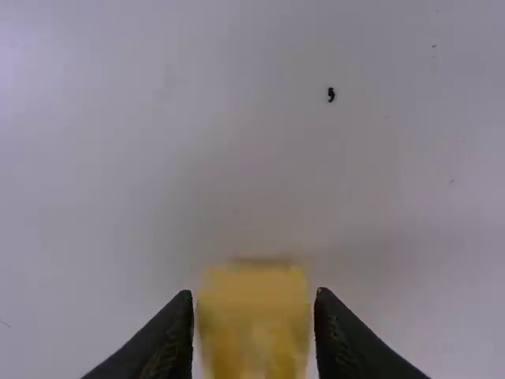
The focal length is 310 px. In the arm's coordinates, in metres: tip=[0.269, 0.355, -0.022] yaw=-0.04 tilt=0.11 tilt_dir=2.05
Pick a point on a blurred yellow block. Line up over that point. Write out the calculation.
Blurred yellow block: pixel (254, 323)
Spot straight below the gripper: (255, 306)
Error right in the picture ≈ 0.001 m
Error up in the picture ≈ 0.006 m (measured parallel to the ground, though from here the point appears below the landing spot)
Picture right, in the arm's axes = (cos(yaw), sin(yaw)) = (cos(-0.04), sin(-0.04)) = (0.999, -0.040)
Picture up, in the arm's axes = (-sin(yaw), cos(yaw)) = (0.040, 0.999)
Move = error right × picture right + error up × picture up = 0.001 × (0.999, -0.040) + 0.006 × (0.040, 0.999) = (0.001, 0.006) m
Goal = tip + move = (0.269, 0.355) + (0.001, 0.006) = (0.270, 0.361) m
Length of the move = √(0.001² + 0.006²) = 0.006 m
Already lined up (within 0.02 m)? 0.006 < 0.02, so yes
